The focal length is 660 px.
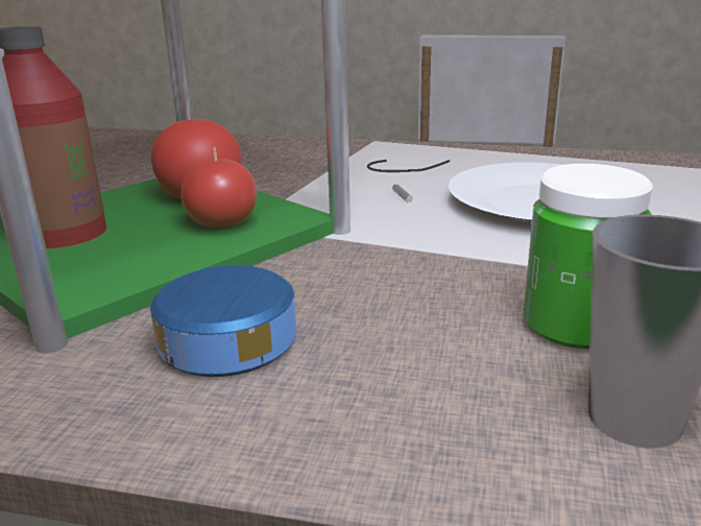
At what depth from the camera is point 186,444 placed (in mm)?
328

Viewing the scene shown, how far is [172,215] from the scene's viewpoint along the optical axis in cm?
58.8

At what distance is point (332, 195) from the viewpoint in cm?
56.0

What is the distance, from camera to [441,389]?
0.363m

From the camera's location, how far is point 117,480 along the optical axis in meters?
0.307

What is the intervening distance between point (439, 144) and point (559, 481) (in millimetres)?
611

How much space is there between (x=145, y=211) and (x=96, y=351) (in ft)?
0.710

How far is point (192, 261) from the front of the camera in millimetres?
496

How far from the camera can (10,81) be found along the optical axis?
0.482 meters

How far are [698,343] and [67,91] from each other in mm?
453

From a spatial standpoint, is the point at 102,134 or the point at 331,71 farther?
the point at 102,134

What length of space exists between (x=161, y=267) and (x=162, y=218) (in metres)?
0.106

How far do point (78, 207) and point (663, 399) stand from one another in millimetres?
435

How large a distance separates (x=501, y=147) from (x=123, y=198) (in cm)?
46.0

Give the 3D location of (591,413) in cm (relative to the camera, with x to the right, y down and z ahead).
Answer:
(12.3, 7.7, 33.2)

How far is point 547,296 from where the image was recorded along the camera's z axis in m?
0.391

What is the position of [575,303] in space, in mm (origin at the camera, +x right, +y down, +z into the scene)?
(131, 23, 380)

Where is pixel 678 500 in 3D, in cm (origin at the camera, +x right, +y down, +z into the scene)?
(14.3, 10.4, 28.3)

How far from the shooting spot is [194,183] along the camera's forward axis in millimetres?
525
